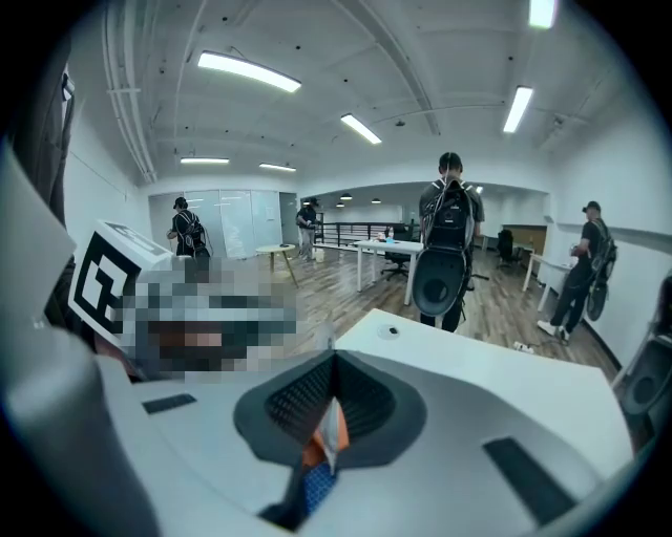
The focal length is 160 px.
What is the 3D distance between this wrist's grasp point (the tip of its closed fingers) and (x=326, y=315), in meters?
1.769

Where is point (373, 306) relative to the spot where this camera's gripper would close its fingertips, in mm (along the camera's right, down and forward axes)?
(453, 386, 1845)

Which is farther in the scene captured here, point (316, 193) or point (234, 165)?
point (316, 193)

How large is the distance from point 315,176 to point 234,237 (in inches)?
134.04

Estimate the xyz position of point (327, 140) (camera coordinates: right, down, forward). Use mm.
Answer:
(-300, -3654, 3629)

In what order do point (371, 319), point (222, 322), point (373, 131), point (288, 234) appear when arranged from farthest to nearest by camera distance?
point (288, 234)
point (373, 131)
point (371, 319)
point (222, 322)

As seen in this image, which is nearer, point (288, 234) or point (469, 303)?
point (469, 303)

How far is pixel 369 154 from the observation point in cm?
378.1

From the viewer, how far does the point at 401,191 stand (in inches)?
169.16

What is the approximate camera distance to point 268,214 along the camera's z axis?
16.995ft

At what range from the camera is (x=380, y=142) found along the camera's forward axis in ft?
8.695

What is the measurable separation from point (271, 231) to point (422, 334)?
588.2 cm

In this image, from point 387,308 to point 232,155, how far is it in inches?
232.30

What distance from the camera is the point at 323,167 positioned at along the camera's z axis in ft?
15.409

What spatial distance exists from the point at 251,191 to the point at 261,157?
1.197 metres

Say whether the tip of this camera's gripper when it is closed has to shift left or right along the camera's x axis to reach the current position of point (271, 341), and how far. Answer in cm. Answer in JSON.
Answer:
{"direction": "left", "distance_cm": 5.3}

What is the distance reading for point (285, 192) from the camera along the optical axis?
5463 mm

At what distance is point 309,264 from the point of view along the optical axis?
3858 millimetres

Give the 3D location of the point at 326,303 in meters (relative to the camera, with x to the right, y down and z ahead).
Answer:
(-0.158, 0.419, 2.074)

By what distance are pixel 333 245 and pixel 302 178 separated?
9.315 feet

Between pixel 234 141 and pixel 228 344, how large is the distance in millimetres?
5322

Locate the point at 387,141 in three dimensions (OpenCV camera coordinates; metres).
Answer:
(1.299, -3.414, 3.330)

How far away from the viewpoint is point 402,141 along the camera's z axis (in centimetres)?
314.4

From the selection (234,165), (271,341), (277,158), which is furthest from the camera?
(277,158)

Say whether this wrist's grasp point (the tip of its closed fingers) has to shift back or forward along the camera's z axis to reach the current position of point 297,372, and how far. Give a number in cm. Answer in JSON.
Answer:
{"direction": "back", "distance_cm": 3.3}

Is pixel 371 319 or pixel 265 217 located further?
pixel 265 217

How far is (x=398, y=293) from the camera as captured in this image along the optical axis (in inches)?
89.20
